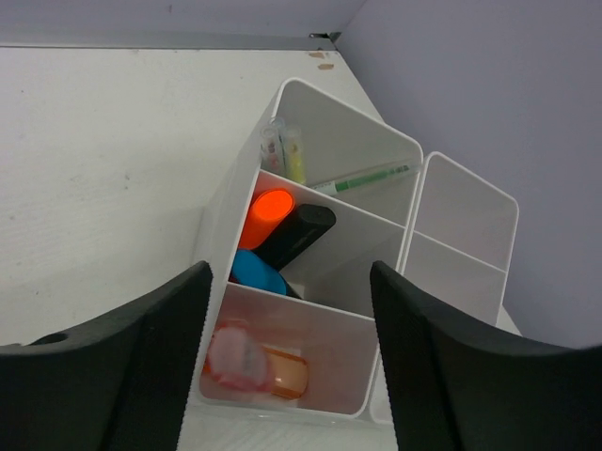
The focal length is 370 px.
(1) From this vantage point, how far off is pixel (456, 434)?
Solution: In this image, the depth of pixel (456, 434) is roughly 2.9 inches.
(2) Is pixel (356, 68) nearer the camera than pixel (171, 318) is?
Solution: No
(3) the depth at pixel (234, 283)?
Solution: In this image, the depth of pixel (234, 283) is roughly 6.5 inches.
